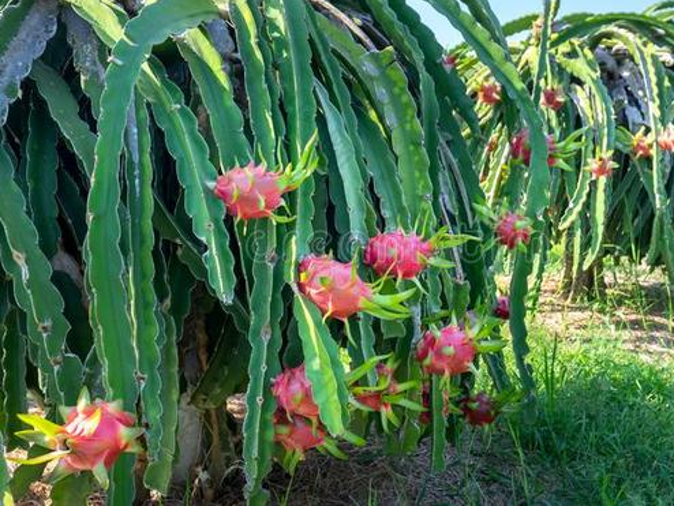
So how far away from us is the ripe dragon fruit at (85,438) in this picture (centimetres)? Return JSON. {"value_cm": 151.1}
